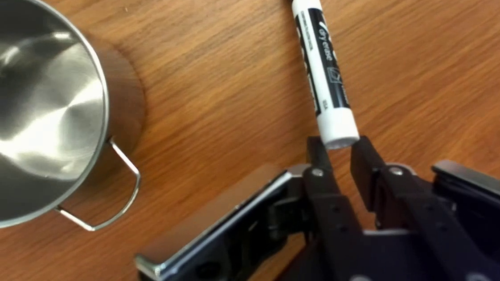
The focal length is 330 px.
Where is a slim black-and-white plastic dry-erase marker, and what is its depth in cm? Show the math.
Location: (323, 54)
Opposite edges: (303, 58), (333, 51)
Size in pixels = √((333 − 303)² + (58 − 51)²) = 31 px
Physical size ≈ 1.7 cm
Depth = focal length × physical size / size in pixels = 330 × 1.7 / 31 = 18.1 cm
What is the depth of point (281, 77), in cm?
21.5
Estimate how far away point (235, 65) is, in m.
0.210
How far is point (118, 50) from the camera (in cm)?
19.7
